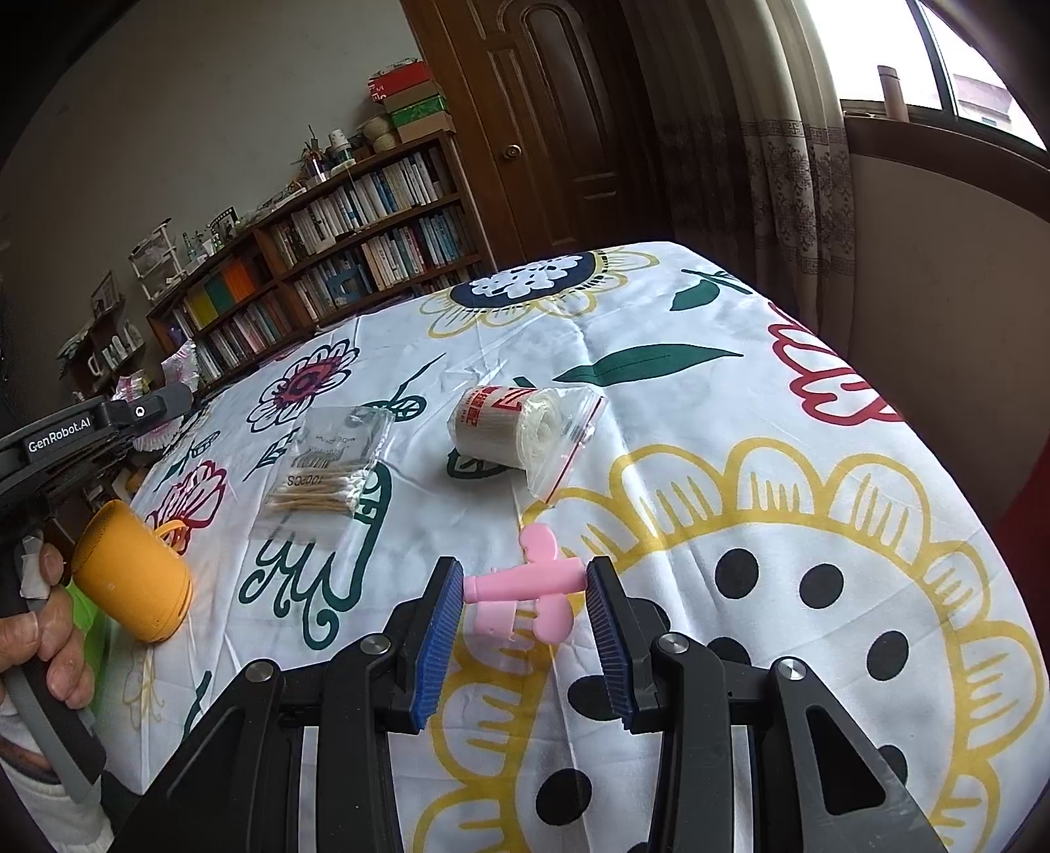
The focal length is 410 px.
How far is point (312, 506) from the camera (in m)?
0.21
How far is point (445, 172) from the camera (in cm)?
116.9
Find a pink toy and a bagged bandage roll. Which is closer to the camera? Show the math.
Pink toy: at (548, 575), depth ≈ 12.3 cm
Bagged bandage roll: at (533, 430), depth ≈ 17.2 cm
Comparison: 12.3 < 17.2
Closer to the camera: pink toy
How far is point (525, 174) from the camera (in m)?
1.32
